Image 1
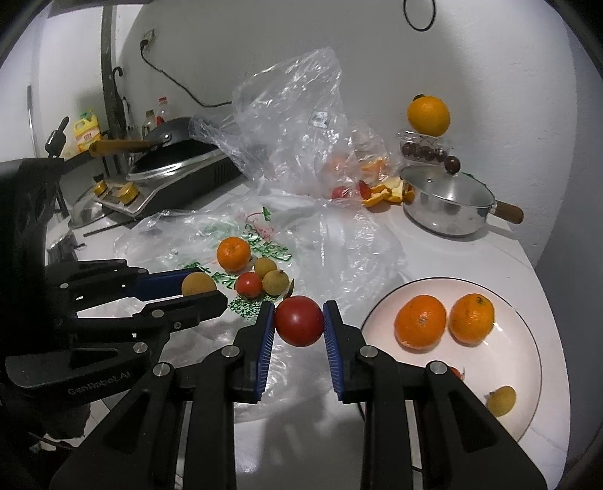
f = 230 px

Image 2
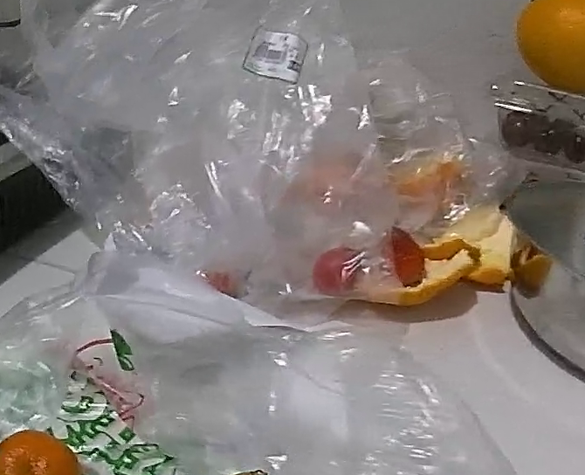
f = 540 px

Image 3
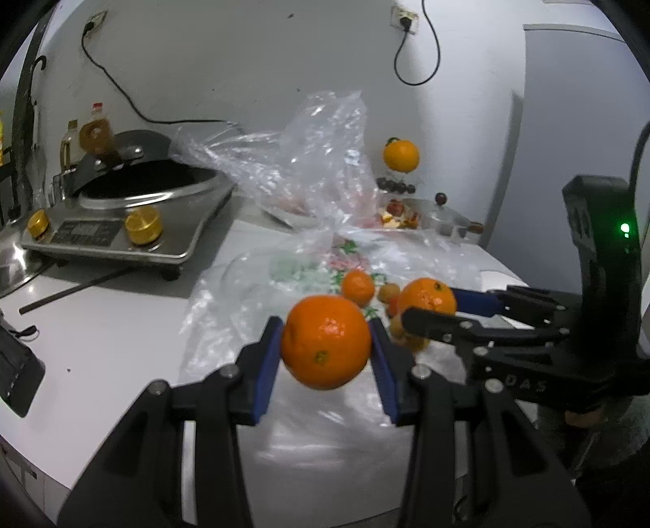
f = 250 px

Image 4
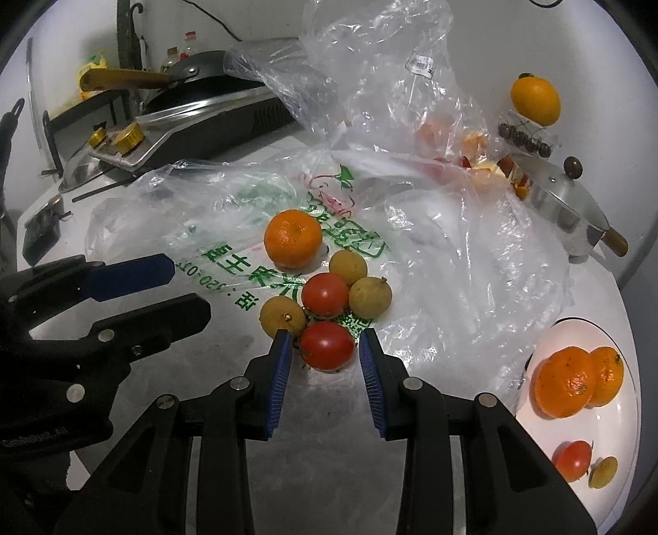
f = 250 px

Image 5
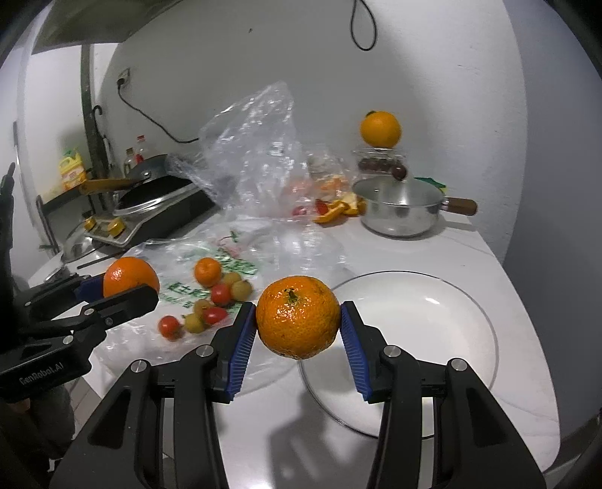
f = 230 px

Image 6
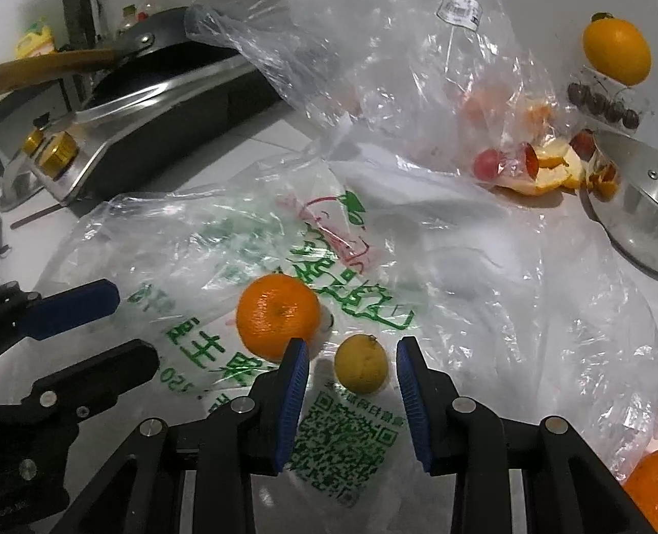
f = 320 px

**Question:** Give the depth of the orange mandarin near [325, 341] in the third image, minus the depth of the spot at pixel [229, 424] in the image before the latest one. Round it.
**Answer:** -5 cm

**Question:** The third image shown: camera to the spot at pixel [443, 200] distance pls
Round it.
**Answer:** 48 cm

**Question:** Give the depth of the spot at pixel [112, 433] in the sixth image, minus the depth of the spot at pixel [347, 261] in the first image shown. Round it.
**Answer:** -8 cm

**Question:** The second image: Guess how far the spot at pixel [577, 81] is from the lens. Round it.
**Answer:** 37 cm

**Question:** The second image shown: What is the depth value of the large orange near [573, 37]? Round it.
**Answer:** 35 cm

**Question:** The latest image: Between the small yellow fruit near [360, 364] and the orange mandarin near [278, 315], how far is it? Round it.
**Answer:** 4 cm

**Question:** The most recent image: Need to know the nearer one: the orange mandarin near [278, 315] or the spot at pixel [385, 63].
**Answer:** The orange mandarin near [278, 315]

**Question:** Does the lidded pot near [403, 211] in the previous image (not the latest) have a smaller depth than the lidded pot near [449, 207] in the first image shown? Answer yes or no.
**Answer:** No

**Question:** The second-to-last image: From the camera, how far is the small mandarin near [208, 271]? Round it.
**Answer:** 29 cm

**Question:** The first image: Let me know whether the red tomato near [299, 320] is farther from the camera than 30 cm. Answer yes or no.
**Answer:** No

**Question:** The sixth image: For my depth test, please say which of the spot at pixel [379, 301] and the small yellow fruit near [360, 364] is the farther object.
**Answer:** The spot at pixel [379, 301]

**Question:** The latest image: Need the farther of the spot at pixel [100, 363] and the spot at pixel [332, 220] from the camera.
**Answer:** The spot at pixel [332, 220]

